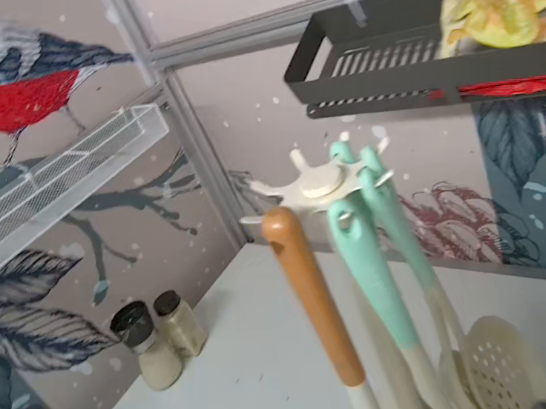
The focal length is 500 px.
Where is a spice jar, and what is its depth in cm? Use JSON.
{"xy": [133, 324], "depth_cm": 76.6}
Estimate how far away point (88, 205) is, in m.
0.869
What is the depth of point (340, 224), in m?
0.274
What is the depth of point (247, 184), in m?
1.037
